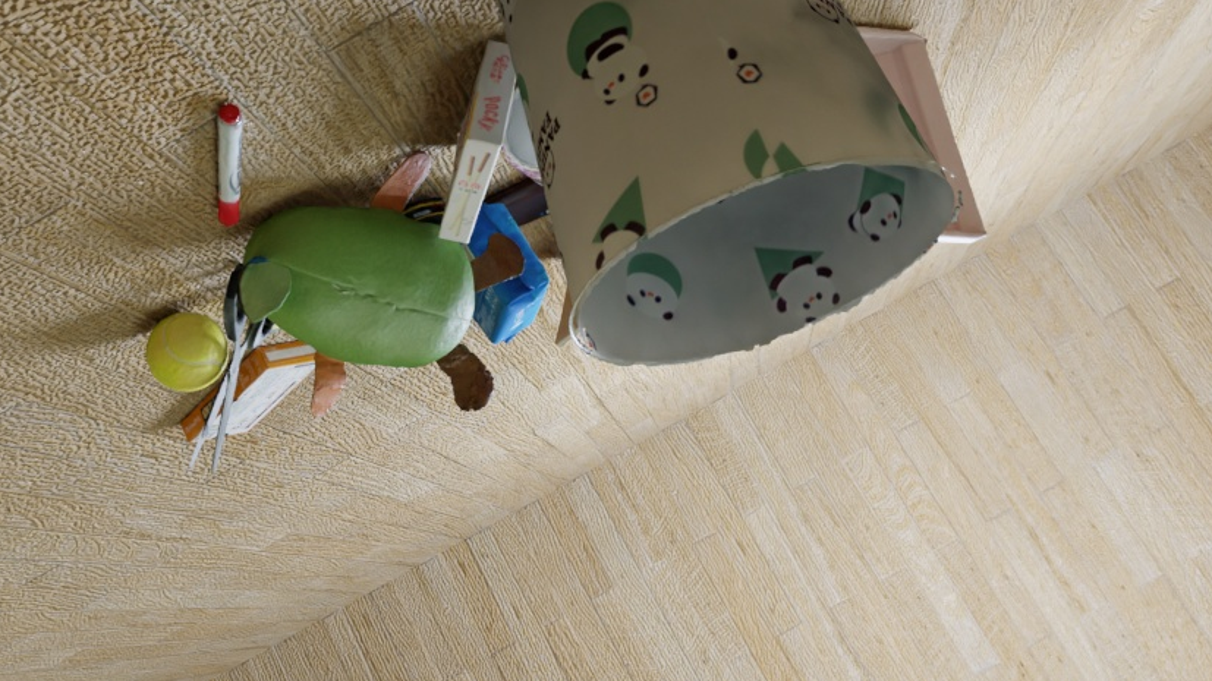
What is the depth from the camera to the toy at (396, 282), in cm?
105.7
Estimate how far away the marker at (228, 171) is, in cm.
90.0
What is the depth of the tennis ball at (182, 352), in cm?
108.9
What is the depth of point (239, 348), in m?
1.080
